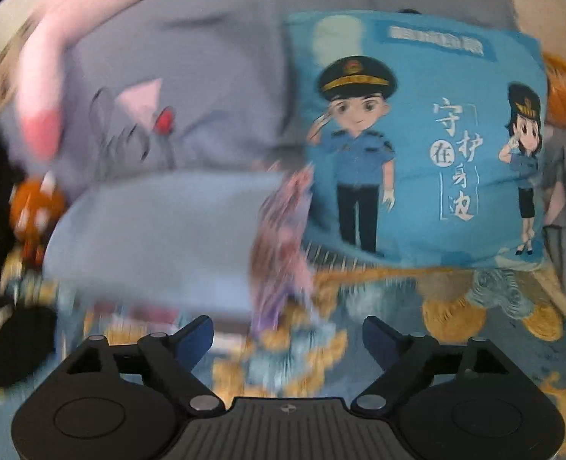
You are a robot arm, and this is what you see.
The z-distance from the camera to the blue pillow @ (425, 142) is 289 mm.
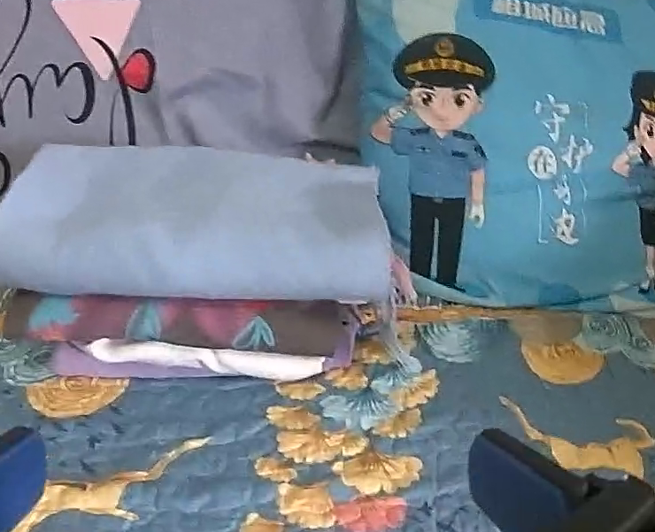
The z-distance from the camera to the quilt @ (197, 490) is 447 mm.
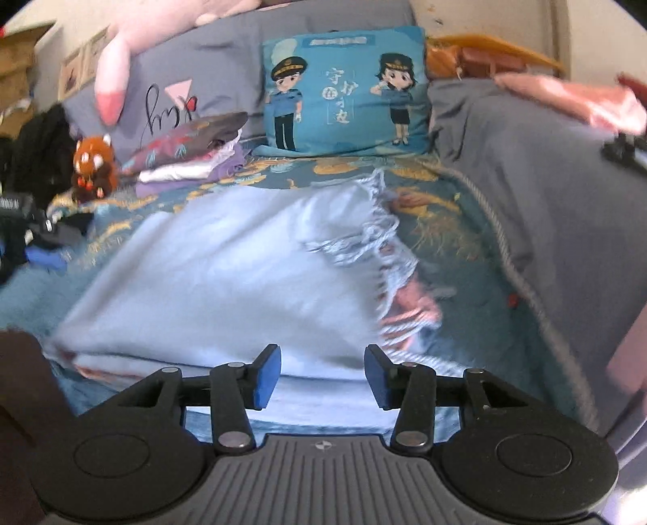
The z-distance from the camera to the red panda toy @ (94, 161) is 663 mm.
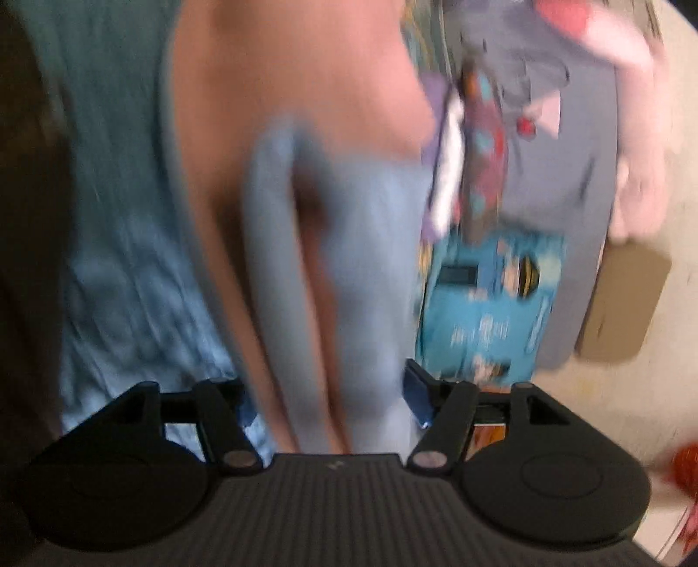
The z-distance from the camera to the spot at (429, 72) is 432 mm.
